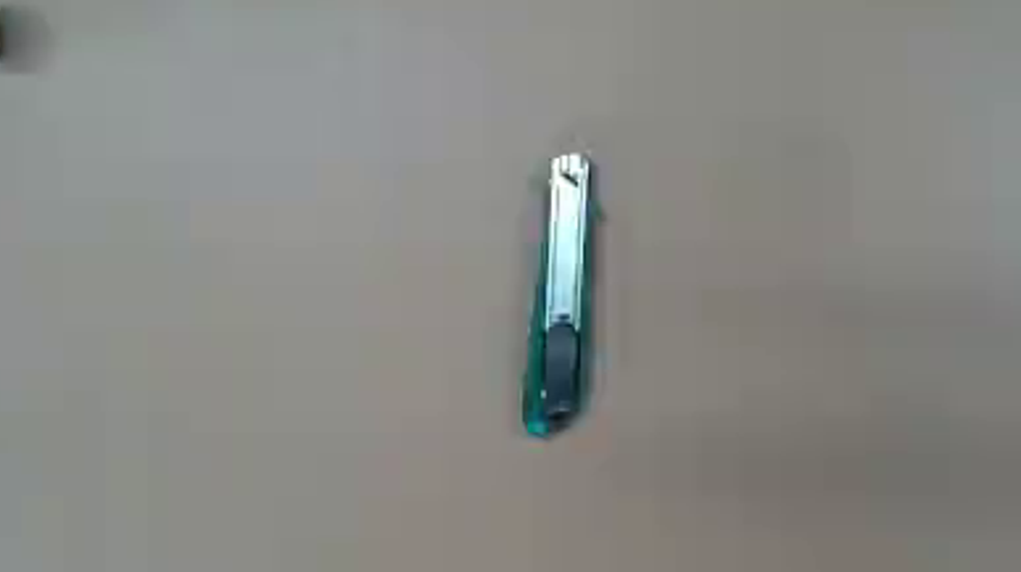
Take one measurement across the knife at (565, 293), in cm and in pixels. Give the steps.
Actual size ≈ 17.2 cm
Edges: (551, 435), (579, 154)
Apparent size = √((579 − 551)² + (435 − 154)²) = 282 px
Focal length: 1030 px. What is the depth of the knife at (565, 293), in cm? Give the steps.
Distance from the camera = focal length × actual size ÷ apparent size = 1030 × 17.2 ÷ 282 = 62.8 cm
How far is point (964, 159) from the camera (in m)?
0.611
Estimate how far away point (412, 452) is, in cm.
64.8
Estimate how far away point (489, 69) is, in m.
0.605
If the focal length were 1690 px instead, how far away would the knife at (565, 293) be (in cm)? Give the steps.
Distance from the camera = focal length × actual size ÷ apparent size = 1690 × 17.2 ÷ 282 = 103.1 cm
